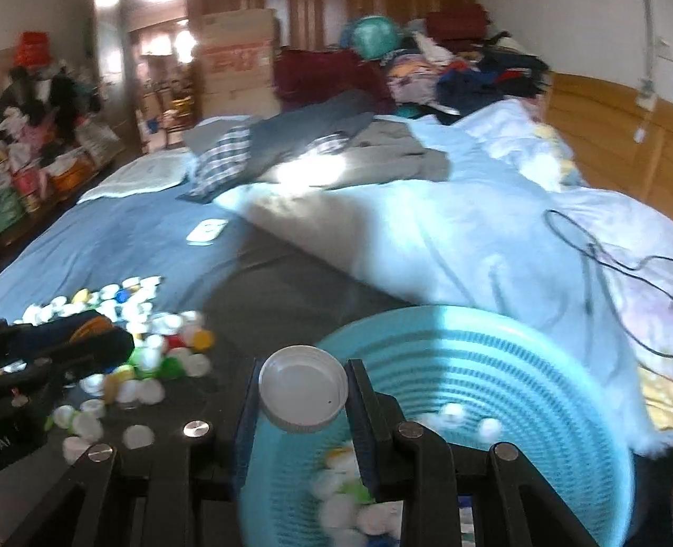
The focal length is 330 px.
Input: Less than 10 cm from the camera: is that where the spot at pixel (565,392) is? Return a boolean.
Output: false
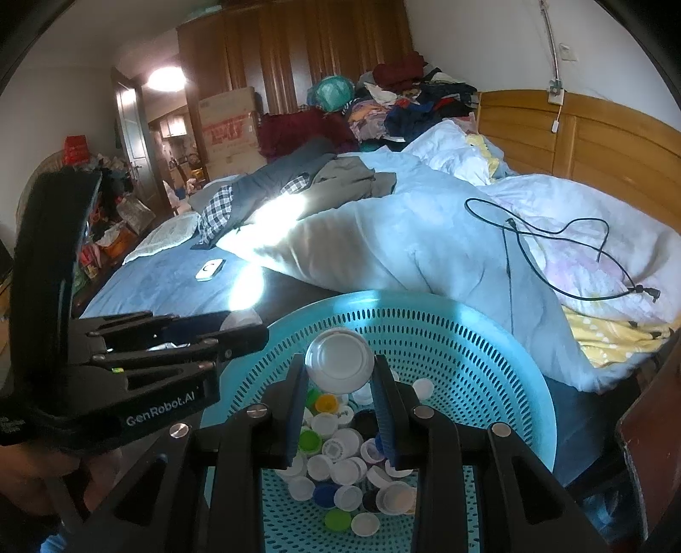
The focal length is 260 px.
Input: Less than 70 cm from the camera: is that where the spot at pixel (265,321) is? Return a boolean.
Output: true
